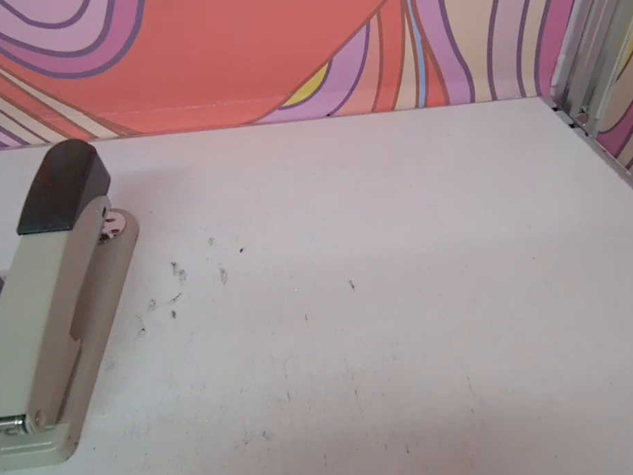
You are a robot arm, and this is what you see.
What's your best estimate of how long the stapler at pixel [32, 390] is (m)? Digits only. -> 0.145
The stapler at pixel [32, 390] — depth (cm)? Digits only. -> 17.9
